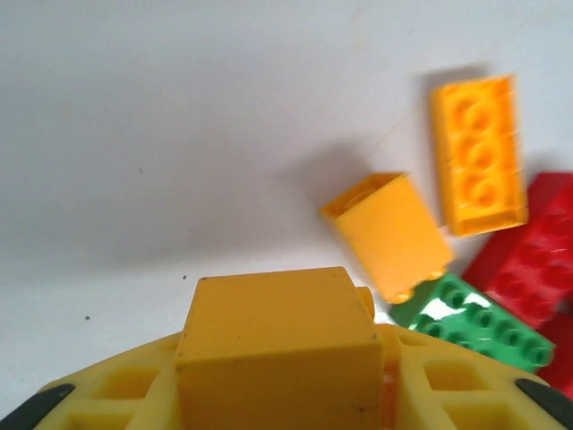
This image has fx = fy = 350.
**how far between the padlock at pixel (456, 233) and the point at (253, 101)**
I don't see the padlock anywhere in the frame.

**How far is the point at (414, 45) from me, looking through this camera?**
I'd estimate 15.0 centimeters.

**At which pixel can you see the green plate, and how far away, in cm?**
(474, 322), 14.6 centimeters

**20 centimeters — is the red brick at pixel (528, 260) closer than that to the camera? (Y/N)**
Y

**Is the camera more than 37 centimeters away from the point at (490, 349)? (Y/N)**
N

